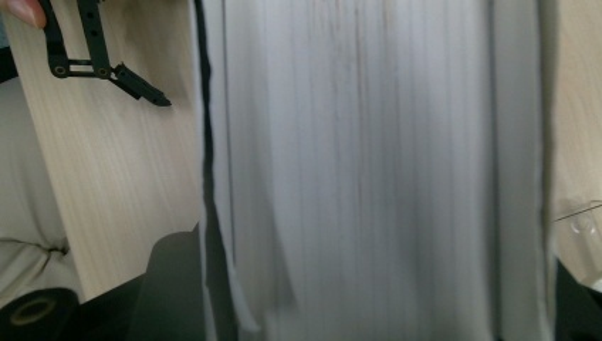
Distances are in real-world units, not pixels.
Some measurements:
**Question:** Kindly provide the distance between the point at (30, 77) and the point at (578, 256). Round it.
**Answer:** about 46 cm

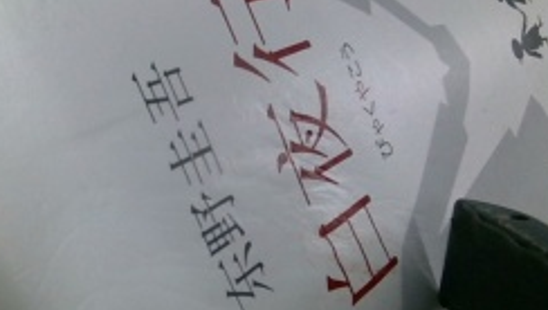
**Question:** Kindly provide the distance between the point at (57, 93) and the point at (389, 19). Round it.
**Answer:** about 7 cm

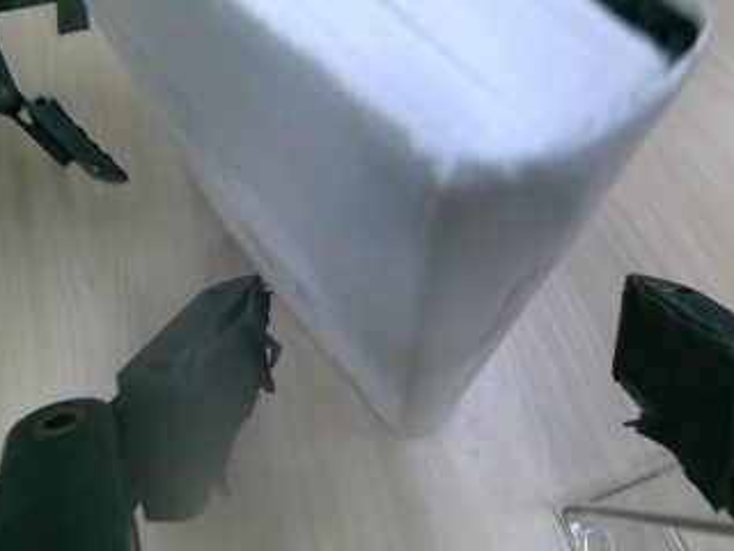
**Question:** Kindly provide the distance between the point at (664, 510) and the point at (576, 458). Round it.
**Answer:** about 4 cm

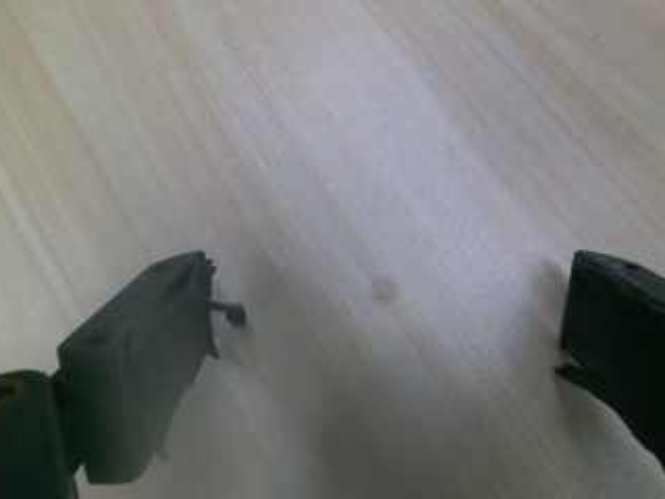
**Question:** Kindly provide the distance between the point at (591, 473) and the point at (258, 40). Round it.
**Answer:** about 13 cm

